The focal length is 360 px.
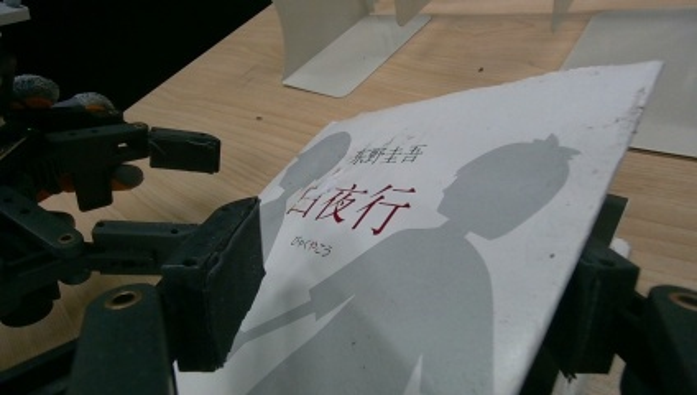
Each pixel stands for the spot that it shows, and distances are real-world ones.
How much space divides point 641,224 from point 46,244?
0.749 feet

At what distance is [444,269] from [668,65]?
0.21 m

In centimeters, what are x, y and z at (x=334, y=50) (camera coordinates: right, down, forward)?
(-1.3, -14.5, 35.4)

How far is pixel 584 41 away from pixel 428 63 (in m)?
0.10

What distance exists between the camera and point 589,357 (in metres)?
0.07

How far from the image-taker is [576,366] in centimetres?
6.8

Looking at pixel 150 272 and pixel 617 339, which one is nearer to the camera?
pixel 617 339

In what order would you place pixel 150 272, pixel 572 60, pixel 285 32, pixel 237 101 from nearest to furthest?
pixel 150 272, pixel 572 60, pixel 285 32, pixel 237 101

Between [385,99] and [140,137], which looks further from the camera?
[385,99]

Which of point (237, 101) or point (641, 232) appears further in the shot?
point (237, 101)

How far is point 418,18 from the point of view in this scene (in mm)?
338

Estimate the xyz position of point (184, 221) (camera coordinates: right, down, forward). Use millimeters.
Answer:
(-116, 17, 253)

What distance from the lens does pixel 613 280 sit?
0.06 m

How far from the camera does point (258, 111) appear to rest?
0.33 metres

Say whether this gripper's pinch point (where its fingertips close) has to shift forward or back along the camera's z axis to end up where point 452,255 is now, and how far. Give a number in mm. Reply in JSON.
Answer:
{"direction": "back", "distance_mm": 34}

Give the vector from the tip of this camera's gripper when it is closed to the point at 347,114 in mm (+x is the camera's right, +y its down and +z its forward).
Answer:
(-9, -69, 160)

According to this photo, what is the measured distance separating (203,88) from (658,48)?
406 millimetres

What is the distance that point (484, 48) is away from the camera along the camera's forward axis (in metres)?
0.27

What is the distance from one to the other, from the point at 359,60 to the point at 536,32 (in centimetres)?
14.3

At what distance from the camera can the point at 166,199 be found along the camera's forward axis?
0.918ft

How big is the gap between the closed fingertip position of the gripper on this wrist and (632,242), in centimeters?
11.1

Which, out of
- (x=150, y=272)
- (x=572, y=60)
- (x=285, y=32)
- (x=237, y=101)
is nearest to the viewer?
(x=150, y=272)

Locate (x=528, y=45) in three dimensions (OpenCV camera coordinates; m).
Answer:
(0.129, -0.108, 0.253)

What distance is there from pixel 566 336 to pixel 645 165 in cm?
13.8

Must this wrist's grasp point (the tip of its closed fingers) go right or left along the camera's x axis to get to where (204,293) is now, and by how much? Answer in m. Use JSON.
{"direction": "left", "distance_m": 0.034}

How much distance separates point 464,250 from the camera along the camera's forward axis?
0.08m

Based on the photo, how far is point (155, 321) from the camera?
5.6 cm
